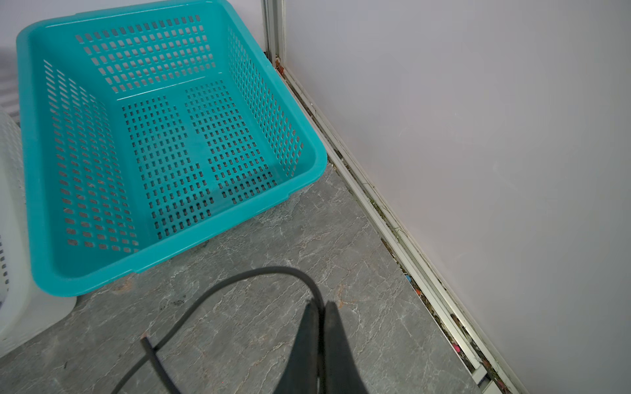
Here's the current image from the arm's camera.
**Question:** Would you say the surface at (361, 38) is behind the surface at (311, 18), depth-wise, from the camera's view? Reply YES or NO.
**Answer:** NO.

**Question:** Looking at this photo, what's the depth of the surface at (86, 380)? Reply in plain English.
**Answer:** The camera is 0.222 meters from the surface at (86, 380).

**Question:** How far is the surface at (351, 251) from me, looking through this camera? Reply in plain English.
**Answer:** Looks like 0.308 meters.

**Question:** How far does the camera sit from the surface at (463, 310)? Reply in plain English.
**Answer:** About 0.315 meters from the camera.

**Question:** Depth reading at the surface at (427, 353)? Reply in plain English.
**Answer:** I'd estimate 0.267 meters.

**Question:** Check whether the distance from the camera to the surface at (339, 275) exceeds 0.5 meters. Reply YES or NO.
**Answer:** NO.

